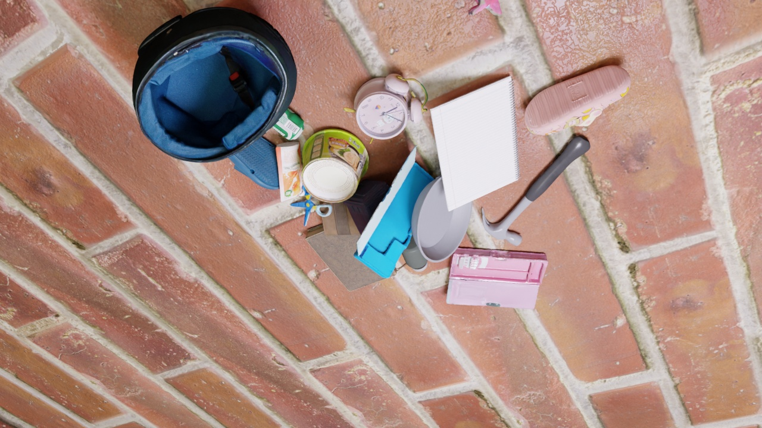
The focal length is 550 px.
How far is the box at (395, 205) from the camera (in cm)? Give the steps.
Edge pixels: (425, 170), (368, 268)
True span ≈ 23.6 cm
Span in the image = sqrt((425 - 368)^2 + (268 - 170)^2) = 113 px
Depth = focal length * true span / span in the image = 550 * 23.6 / 113 = 114.9 cm
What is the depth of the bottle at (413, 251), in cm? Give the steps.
Edge pixels: (408, 244), (423, 270)
True span ≈ 7.2 cm
Span in the image = sqrt((423 - 408)^2 + (270 - 244)^2) = 30 px
Depth = focal length * true span / span in the image = 550 * 7.2 / 30 = 132.0 cm
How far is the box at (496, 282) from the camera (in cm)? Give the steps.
Edge pixels: (448, 274), (542, 280)
True span ≈ 23.6 cm
Span in the image = sqrt((542 - 448)^2 + (280 - 274)^2) = 94 px
Depth = focal length * true span / span in the image = 550 * 23.6 / 94 = 138.1 cm
